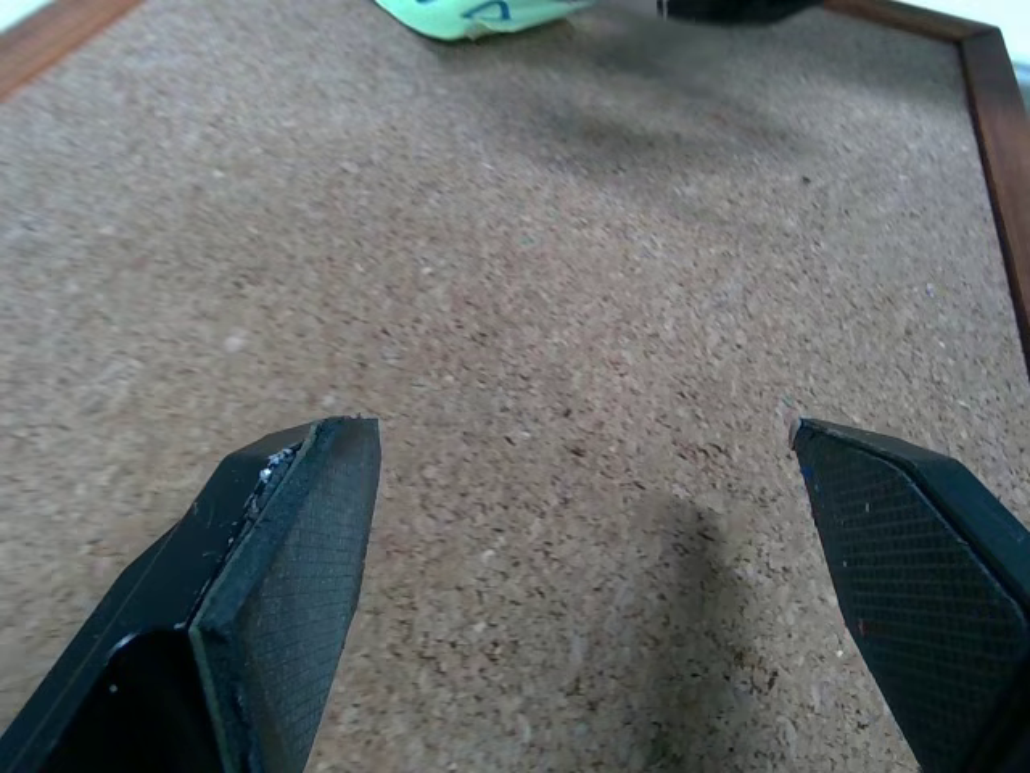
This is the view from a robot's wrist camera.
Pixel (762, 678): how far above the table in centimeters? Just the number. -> 0.0
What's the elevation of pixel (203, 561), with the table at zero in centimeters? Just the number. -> 4.3
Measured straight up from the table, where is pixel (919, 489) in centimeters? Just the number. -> 4.7
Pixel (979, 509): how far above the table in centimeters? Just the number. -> 5.0
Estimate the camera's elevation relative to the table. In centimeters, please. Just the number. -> 10.5
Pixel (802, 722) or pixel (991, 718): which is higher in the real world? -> pixel (991, 718)
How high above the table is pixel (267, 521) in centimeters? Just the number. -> 3.9
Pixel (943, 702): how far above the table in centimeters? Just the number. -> 3.8
